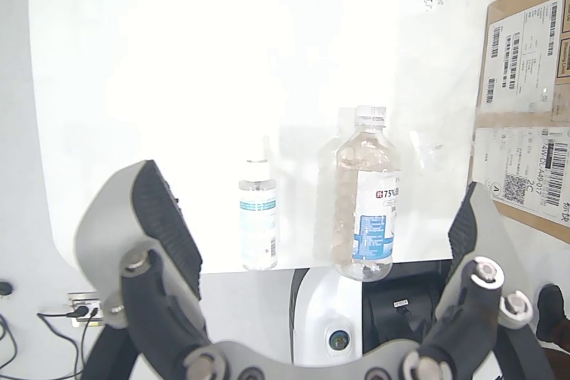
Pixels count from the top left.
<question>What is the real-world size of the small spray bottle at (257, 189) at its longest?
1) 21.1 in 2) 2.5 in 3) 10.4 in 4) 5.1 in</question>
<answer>4) 5.1 in</answer>
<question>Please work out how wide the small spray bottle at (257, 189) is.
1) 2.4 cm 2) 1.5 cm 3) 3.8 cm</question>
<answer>3) 3.8 cm</answer>
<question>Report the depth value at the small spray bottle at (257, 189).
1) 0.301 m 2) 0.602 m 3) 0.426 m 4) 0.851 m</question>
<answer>1) 0.301 m</answer>
